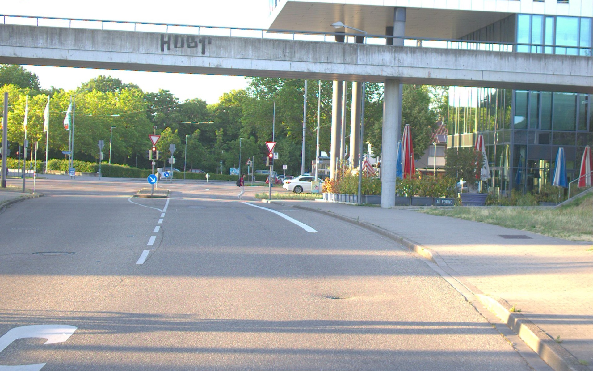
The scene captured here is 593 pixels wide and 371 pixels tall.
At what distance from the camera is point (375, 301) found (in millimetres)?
12546

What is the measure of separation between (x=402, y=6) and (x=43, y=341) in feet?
160

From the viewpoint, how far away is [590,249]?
19.4 m

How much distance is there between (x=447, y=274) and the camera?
52.2 ft

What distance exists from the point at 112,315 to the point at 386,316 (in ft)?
9.46

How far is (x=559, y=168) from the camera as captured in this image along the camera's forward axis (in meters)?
56.7

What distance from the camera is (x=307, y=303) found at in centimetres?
1219

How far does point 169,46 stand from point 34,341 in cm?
3472

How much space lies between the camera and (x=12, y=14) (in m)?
42.6

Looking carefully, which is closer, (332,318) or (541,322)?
(541,322)

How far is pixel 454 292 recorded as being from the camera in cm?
1360

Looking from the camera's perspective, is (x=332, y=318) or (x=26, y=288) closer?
(x=332, y=318)

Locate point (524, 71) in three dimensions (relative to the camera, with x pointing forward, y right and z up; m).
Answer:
(44.66, 9.71, 4.63)

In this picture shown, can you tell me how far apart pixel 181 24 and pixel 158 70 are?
11.5 ft

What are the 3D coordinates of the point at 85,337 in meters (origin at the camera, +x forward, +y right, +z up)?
(9.55, -1.89, -1.39)

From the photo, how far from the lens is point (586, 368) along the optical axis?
761 cm

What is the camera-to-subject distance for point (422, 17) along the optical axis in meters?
59.5

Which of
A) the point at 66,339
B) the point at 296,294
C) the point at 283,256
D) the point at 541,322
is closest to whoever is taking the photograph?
the point at 66,339

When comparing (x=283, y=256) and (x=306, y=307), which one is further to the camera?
(x=283, y=256)

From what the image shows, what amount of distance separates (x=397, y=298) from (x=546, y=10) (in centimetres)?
4646

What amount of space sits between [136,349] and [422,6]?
48780mm

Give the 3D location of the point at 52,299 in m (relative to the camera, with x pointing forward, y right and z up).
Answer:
(12.23, -2.80, -1.35)

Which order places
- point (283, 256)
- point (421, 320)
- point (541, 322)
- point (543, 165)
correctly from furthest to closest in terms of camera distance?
point (543, 165) → point (283, 256) → point (421, 320) → point (541, 322)
